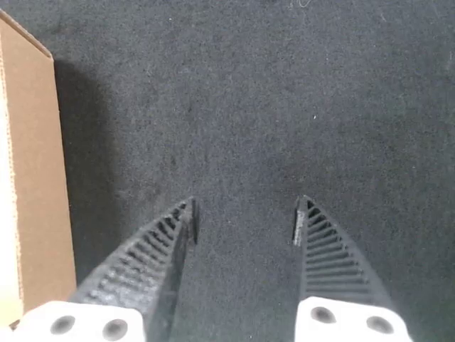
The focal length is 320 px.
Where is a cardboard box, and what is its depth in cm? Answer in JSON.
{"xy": [28, 178], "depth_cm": 15.4}
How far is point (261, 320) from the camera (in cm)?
17.7
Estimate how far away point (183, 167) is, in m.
0.191
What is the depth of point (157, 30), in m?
0.205
